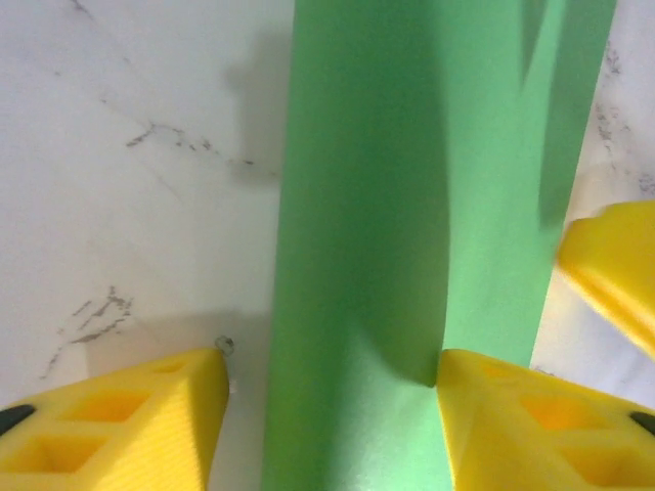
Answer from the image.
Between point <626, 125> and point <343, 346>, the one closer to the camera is point <343, 346>.
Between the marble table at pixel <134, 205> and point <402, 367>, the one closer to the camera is the marble table at pixel <134, 205>.
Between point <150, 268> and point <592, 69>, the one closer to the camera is point <150, 268>.
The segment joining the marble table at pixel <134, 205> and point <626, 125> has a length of 14.6 cm.
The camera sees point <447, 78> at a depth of 9.2 cm.
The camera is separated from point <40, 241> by 7.3 cm.
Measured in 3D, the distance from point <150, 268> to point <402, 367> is 6.7 cm.
